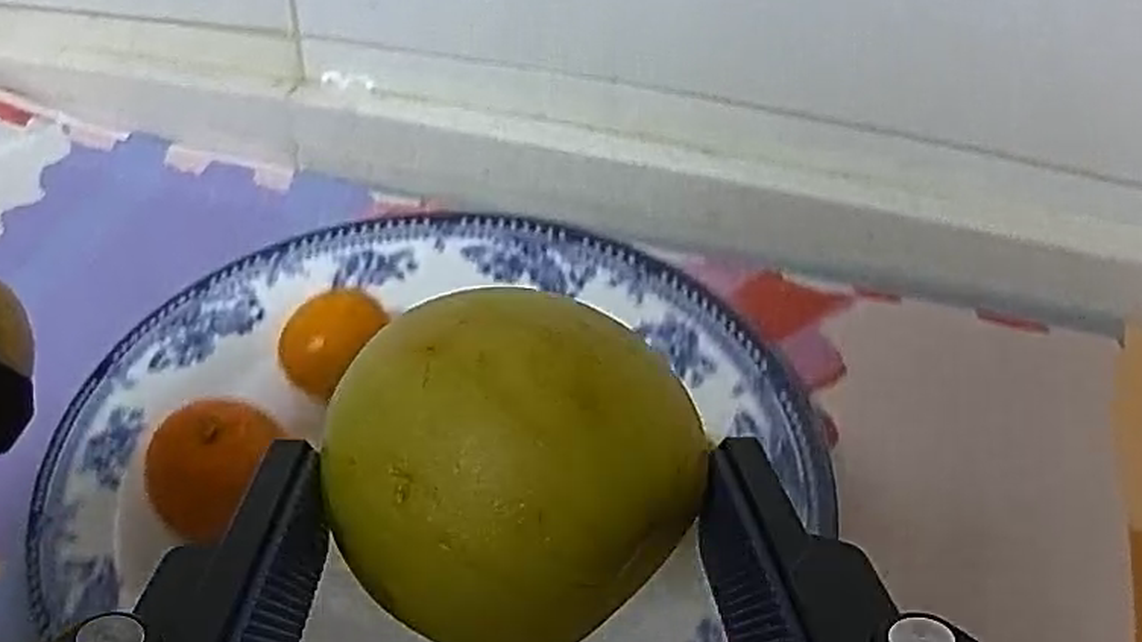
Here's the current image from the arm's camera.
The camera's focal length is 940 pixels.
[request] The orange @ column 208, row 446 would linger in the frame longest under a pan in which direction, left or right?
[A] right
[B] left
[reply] B
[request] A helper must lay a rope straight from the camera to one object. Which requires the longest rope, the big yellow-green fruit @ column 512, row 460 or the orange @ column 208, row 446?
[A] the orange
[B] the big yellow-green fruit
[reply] A
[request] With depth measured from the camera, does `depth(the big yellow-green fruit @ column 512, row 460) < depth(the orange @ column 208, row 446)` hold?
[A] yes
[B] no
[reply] A
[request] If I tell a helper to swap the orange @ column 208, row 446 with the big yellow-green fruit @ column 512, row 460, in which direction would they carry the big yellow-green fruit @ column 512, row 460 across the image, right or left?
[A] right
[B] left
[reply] B
